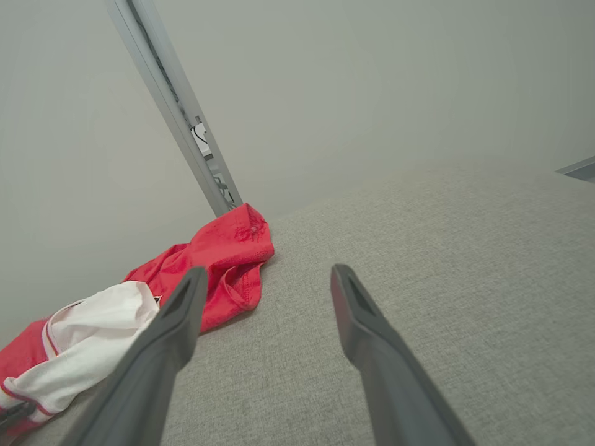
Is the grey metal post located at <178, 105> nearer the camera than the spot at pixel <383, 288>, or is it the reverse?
The spot at pixel <383, 288>, it seems.
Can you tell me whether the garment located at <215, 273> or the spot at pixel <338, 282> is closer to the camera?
Pretty sure it's the spot at pixel <338, 282>.
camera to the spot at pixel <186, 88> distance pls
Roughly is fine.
Its depth is about 59 centimeters.
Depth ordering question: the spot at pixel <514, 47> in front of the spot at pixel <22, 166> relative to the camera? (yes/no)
No.
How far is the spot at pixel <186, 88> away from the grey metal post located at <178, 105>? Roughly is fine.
That's roughly 4 centimeters.
